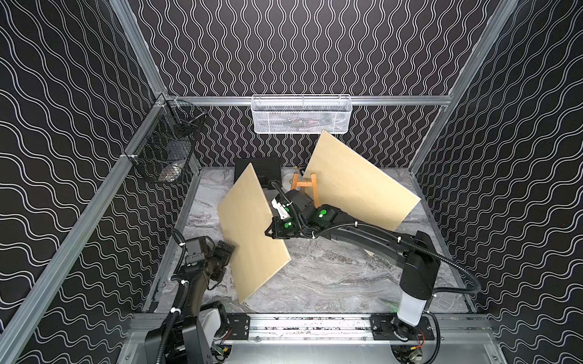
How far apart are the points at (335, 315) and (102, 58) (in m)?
1.08
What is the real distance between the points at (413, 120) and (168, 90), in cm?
108.0
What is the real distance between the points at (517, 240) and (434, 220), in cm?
42.6
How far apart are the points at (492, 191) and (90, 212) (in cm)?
119.4
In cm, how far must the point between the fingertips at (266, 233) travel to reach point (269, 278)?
14.6
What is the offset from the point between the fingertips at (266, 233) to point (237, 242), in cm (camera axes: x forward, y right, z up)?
12.1, -12.8, -5.6
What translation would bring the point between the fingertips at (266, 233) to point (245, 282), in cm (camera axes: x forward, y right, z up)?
4.8, -8.0, -18.6
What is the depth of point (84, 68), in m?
0.58
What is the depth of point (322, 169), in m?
0.96
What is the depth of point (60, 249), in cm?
52.1
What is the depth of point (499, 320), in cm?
72.4
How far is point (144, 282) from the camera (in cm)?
84.0
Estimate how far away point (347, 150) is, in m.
0.85
